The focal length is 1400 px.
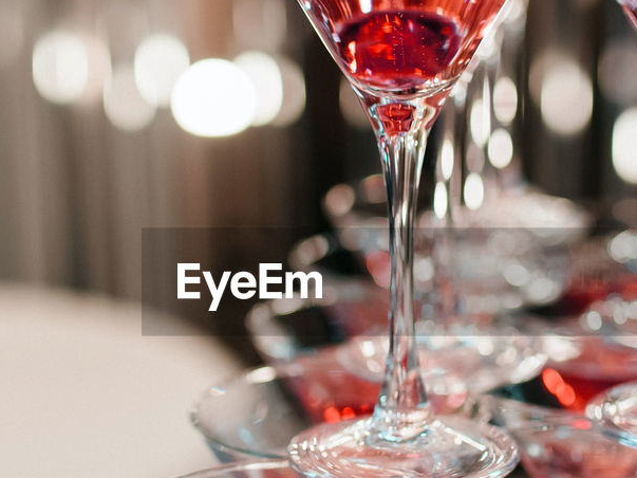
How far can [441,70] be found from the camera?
585 mm

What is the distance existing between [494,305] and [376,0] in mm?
350

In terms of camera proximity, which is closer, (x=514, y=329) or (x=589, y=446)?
(x=589, y=446)

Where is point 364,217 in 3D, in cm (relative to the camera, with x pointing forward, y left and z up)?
(103, -3, 2)

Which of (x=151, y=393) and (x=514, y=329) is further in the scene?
(x=151, y=393)

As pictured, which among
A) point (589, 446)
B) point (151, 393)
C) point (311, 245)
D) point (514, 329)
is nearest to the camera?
point (589, 446)

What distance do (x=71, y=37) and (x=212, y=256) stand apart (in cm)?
59

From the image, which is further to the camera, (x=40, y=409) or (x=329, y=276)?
(x=40, y=409)

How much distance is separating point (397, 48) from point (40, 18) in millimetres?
2716

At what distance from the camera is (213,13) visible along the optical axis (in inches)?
123

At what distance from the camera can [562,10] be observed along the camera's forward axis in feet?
9.17

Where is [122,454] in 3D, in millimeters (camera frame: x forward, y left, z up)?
(1665, 233, -255)

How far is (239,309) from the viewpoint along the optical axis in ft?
10.2

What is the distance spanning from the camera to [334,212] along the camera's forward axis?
1029 mm

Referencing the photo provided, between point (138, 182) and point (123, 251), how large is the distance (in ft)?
0.54

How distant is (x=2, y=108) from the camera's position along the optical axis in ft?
10.5

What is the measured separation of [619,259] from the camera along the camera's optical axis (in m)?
0.98

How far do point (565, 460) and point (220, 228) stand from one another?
2547 mm

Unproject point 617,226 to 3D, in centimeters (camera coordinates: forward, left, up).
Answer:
(142, -30, 1)

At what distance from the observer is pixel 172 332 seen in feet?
8.61

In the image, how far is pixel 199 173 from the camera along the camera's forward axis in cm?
318

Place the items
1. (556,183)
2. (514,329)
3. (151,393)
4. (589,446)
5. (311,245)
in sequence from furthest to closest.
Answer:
(556,183) > (151,393) > (311,245) > (514,329) > (589,446)

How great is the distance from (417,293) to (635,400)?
225mm
